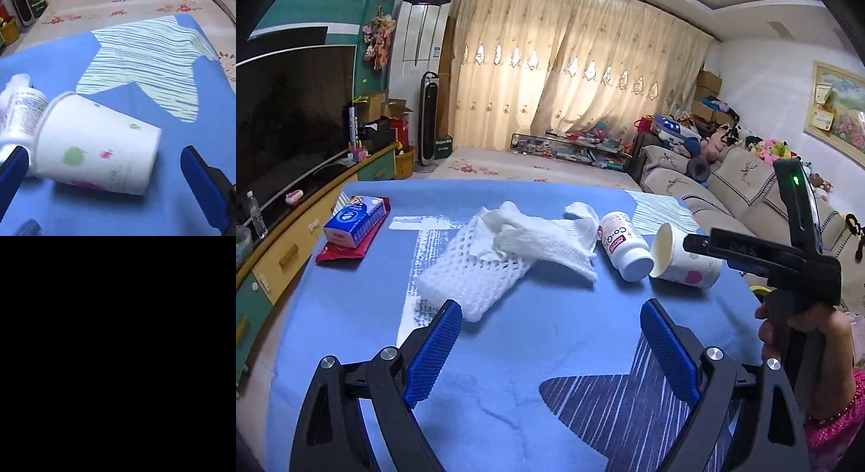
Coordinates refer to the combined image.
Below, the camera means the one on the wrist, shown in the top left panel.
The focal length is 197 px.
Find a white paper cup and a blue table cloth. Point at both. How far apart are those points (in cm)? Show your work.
White paper cup: at (100, 151), depth ≈ 12.7 cm
Blue table cloth: at (106, 231), depth ≈ 13.0 cm
Offset across the image ≈ 7.2 cm
Depth offset = 13.0 - 12.7 = 0.3 cm
Total distance = √(offset across the image² + depth offset²) = √(7.2² + 0.3²) = 7.2 cm
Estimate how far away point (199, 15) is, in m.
1.370
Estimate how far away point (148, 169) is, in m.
0.120
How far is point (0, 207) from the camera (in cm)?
6.7
